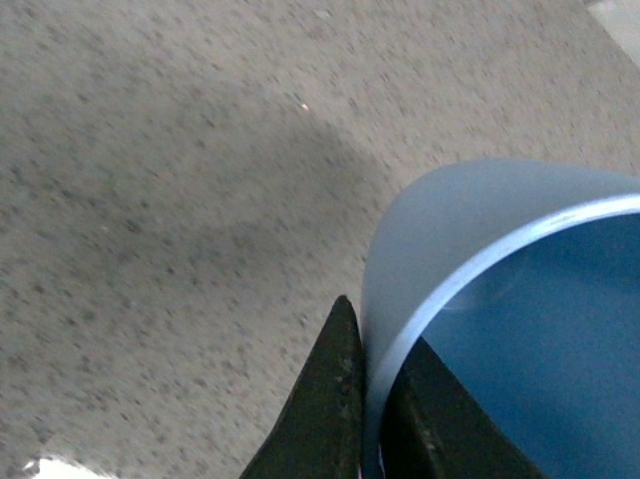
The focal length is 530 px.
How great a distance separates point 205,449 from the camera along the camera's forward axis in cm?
20.0

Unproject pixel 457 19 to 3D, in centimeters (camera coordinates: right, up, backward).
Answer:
(7.9, 12.6, -30.0)

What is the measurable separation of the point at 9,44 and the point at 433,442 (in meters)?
0.19

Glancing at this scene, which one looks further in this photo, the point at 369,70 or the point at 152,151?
the point at 369,70

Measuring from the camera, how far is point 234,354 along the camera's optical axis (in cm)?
21.0

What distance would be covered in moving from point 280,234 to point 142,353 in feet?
0.24

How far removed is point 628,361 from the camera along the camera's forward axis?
0.13 m

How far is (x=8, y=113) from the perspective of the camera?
175mm

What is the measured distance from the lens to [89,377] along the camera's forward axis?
18.1cm

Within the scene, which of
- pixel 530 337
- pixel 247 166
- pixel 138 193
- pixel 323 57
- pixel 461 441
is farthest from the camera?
pixel 323 57

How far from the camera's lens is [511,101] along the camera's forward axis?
31.9cm

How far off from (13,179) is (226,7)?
112mm

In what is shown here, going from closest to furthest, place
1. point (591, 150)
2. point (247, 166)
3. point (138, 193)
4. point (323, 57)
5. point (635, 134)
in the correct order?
point (138, 193), point (247, 166), point (323, 57), point (591, 150), point (635, 134)

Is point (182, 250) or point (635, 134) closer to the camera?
point (182, 250)

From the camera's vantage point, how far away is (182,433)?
19.6 cm

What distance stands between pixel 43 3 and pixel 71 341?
0.12 metres

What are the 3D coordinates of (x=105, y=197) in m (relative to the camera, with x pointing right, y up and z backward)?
(-0.077, 0.015, -0.189)

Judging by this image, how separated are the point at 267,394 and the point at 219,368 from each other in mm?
24

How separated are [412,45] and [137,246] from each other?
178 mm

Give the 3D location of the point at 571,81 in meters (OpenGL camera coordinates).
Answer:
(0.169, 0.106, -0.354)

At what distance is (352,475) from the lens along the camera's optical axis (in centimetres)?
6.3

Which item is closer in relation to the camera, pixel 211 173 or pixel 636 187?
pixel 636 187

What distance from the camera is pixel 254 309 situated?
21.6 cm
